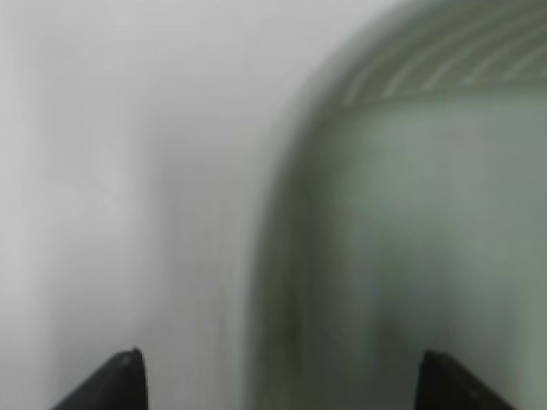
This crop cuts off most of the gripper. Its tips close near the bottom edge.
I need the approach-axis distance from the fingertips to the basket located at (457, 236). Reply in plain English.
The gripper's remaining advance to be level with the basket located at (457, 236) is 40 mm.
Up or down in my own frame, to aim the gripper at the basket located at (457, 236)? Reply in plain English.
In the end effector's frame, the vertical direction toward the basket located at (457, 236) is up.
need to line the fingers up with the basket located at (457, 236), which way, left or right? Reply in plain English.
Compared with the jaws, the basket located at (457, 236) is off to the right.
